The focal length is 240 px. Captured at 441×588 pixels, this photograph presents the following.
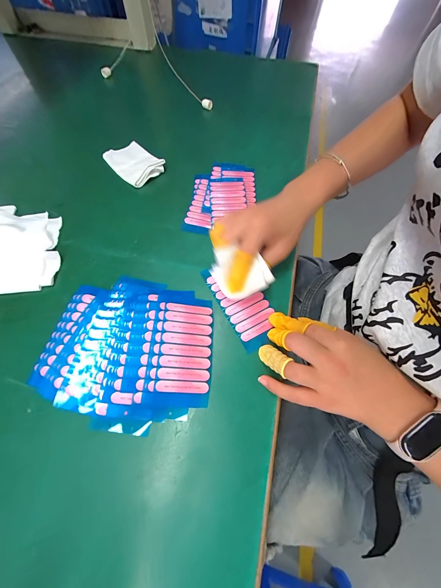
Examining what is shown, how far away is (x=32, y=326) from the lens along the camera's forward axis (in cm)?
26.8

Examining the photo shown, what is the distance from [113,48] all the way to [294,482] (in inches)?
36.62

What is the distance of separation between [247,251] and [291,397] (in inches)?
5.99

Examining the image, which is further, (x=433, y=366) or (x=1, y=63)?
(x=1, y=63)

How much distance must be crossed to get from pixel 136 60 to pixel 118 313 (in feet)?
2.08

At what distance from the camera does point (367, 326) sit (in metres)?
0.24

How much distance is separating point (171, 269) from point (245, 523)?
0.26 m

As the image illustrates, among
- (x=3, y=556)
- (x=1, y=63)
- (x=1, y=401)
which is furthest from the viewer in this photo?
(x=1, y=63)

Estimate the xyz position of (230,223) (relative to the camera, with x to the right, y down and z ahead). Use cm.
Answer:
(1.1, -7.9, 26.7)

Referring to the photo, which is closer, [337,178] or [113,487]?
[113,487]

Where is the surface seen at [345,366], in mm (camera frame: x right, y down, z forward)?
(109, 63, 207)

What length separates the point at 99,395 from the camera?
0.23 meters

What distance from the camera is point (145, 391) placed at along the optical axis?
0.747 feet

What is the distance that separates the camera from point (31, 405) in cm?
23.3

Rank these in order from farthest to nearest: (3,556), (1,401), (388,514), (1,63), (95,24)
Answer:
(1,63) → (95,24) → (388,514) → (1,401) → (3,556)

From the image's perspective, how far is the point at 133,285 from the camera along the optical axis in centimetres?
28.5

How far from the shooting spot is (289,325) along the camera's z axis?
0.25 meters

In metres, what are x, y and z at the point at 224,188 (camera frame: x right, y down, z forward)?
(0.006, -0.159, 0.358)

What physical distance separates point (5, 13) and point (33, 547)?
103.0 cm

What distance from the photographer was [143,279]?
297mm

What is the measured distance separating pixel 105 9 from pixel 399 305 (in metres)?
1.39

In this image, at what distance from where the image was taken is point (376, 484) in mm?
310

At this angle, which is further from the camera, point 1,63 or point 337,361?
point 1,63
